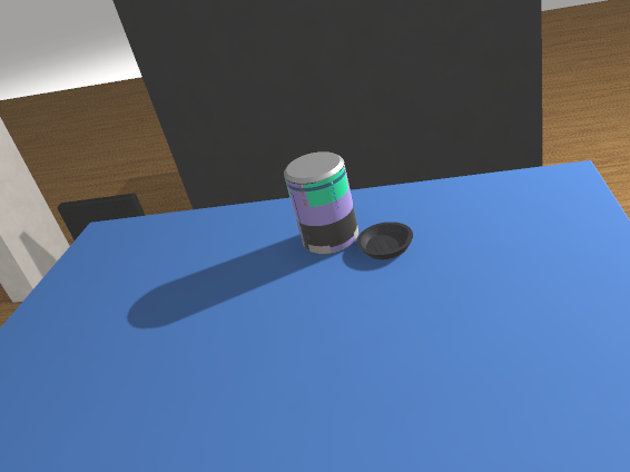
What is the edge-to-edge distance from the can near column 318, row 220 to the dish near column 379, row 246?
approx. 0.6 cm

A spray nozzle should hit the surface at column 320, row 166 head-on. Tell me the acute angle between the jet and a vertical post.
approx. 0°

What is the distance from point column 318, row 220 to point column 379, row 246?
approx. 8.2 cm

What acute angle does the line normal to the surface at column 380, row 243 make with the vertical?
approx. 0°

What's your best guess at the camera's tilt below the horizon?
approx. 32°

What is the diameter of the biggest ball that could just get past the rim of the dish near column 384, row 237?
approx. 6.0 cm

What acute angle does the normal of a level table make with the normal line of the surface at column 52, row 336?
approx. 0°

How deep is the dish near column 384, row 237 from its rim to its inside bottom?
approx. 0.9 cm

